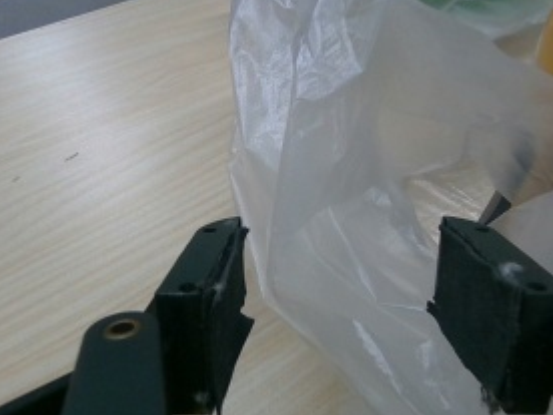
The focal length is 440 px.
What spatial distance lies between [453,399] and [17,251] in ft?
0.70

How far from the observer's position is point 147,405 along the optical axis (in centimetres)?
5.3

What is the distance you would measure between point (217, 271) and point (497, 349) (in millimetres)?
52

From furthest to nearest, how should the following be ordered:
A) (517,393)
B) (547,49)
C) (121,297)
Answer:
(121,297) > (547,49) > (517,393)

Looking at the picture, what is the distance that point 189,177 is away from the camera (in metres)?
0.25

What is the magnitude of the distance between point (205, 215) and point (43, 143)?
0.435ft

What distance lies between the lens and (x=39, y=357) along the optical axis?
0.19m

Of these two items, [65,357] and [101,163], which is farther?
[101,163]

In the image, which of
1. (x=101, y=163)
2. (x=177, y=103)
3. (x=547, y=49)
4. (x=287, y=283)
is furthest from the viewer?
(x=177, y=103)

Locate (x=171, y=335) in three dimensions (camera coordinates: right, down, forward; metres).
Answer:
(-0.018, 0.022, 0.074)

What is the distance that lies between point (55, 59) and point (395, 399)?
0.36m

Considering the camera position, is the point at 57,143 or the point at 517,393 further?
the point at 57,143

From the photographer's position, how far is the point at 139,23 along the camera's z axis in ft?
1.31

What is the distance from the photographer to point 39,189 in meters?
0.26

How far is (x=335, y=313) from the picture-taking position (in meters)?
0.17

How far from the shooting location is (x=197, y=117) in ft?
0.96

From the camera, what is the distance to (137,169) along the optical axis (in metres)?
0.26

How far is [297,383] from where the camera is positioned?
16.7 cm

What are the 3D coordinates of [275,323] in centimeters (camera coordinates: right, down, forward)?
(0.0, 5.0, 18.5)

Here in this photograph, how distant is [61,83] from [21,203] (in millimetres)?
126

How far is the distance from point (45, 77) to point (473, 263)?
0.36m

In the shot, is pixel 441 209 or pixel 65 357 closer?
pixel 65 357

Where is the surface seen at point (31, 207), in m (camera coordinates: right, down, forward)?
(-0.135, 0.000, 0.249)
